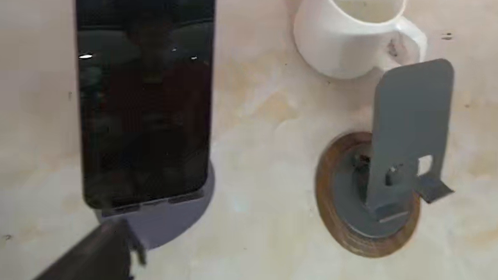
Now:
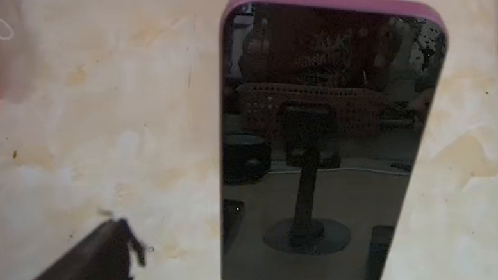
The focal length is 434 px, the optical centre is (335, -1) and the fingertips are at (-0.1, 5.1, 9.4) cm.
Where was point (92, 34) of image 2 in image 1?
out of view
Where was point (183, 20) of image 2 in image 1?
[22, 51]
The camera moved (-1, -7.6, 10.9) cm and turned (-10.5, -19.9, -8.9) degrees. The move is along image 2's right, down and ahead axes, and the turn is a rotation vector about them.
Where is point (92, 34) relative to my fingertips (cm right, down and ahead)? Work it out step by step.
Match in image 1: out of view, so can't triangulate
Depth ≈ 29.4 cm
Right of the camera ≈ -16.5 cm
Down from the camera ≈ 2.2 cm
Offset = (right, down, depth) - fingertips = (-16.5, 2.2, 29.4) - (-0.1, 5.1, 9.4) = (-16.4, -2.9, 20.0) cm
Between the fingers? no
